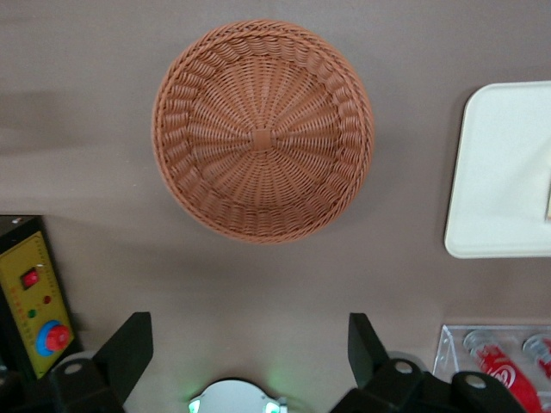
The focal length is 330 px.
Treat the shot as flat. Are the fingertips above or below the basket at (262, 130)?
Below.
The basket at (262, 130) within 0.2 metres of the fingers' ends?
No.
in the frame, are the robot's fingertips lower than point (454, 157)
Yes.
